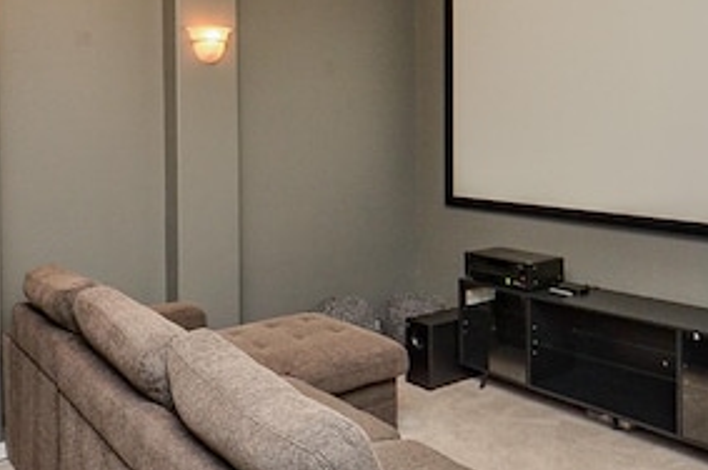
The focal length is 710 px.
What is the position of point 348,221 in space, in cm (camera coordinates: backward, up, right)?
(-504, 12, -4)

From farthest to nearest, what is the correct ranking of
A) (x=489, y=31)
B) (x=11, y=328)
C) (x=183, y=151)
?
(x=489, y=31) → (x=183, y=151) → (x=11, y=328)

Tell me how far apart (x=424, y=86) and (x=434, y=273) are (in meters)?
1.39

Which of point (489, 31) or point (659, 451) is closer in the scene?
point (659, 451)

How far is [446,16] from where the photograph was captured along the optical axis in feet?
16.2

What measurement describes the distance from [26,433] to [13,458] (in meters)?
0.40

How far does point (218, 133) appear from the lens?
408 cm

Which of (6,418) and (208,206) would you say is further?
(208,206)

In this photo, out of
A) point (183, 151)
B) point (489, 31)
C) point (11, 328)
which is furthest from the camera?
point (489, 31)

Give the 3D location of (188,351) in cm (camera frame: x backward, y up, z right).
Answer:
(-181, -28, -41)

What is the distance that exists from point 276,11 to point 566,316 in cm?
258

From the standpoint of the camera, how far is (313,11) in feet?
15.4

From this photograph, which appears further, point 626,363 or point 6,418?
point 626,363

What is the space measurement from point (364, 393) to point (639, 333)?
1522 millimetres

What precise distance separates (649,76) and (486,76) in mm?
1158

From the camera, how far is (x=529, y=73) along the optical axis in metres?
4.47

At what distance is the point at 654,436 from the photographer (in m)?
3.74

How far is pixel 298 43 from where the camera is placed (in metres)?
4.64

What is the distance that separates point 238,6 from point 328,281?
194 cm

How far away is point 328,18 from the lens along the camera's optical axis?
476 cm

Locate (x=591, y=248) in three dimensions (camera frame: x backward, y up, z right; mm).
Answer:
(-4293, -61, 1397)

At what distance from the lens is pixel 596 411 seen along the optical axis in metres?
3.83

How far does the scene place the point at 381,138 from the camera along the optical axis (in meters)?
5.17
